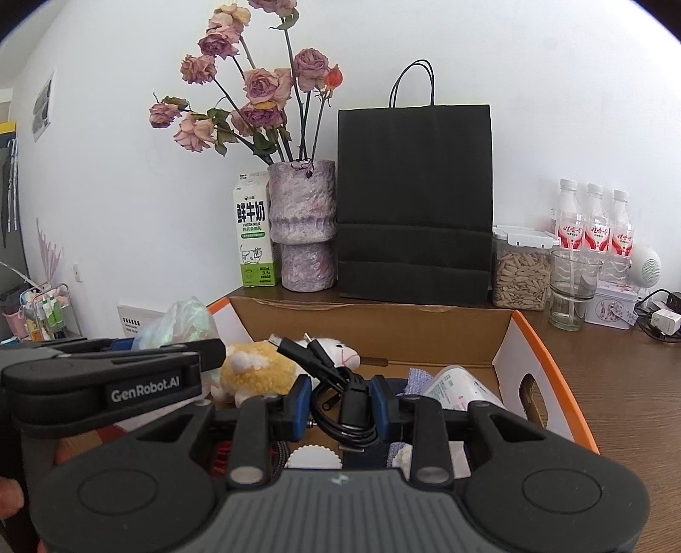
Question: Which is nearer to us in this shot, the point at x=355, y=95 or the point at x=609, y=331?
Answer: Going with the point at x=609, y=331.

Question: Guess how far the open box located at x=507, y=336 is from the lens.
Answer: It's about 29.2 cm away.

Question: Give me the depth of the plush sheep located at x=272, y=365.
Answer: Looks like 23.1 cm.

